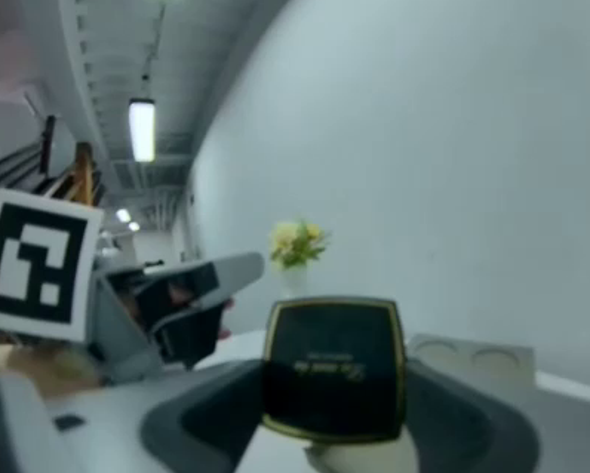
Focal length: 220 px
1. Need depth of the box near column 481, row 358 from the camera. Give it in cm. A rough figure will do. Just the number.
27
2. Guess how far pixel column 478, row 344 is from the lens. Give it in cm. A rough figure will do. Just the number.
31
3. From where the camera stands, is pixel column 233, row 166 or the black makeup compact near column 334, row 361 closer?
black makeup compact near column 334, row 361
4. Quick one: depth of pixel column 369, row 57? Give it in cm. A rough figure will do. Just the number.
50
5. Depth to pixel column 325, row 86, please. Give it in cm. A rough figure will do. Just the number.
66
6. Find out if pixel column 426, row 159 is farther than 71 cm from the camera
No
